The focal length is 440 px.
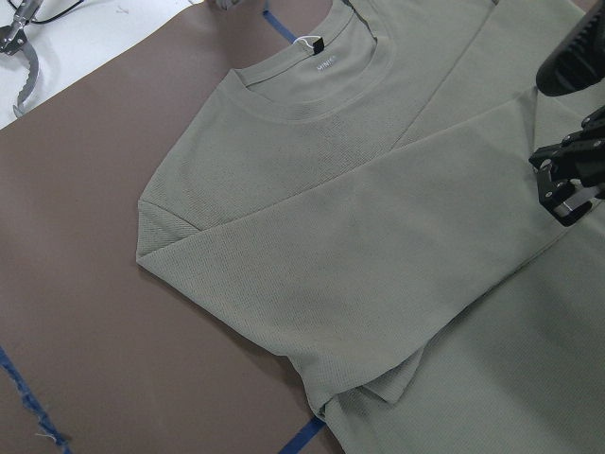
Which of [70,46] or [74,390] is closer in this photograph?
[74,390]

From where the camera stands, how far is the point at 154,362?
1.156ft

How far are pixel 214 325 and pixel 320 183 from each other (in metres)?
0.161

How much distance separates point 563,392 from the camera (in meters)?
0.345

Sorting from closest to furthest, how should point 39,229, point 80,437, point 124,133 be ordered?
point 80,437 → point 39,229 → point 124,133

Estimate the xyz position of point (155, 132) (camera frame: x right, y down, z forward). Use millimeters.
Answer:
(-145, -95, 433)

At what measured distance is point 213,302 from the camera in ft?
1.217

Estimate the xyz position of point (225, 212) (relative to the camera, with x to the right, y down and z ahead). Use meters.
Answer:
(-0.071, -0.016, 0.402)

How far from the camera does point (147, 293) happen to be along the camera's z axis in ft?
1.224

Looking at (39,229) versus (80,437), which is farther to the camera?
(39,229)

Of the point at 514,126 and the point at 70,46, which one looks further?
the point at 70,46

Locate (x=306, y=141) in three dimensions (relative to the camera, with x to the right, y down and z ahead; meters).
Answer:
(0.004, -0.087, 0.432)

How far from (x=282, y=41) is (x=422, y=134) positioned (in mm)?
185

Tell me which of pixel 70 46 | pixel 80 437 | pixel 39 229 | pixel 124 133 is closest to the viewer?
pixel 80 437

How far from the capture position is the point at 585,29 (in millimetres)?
242

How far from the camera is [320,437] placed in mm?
335

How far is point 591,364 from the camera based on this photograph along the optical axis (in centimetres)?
35.4

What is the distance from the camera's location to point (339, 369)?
0.344 m

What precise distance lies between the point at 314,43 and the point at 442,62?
5.49 inches

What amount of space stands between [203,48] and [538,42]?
1.206 feet

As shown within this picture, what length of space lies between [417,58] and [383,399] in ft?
1.145

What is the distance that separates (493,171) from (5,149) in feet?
1.540

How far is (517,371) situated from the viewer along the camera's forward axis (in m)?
0.351
